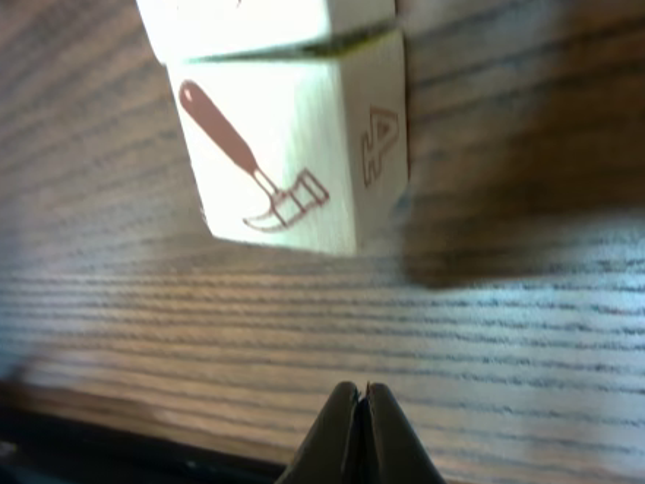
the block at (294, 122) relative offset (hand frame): 0.009 metres left, 0.057 metres up, 0.003 metres back
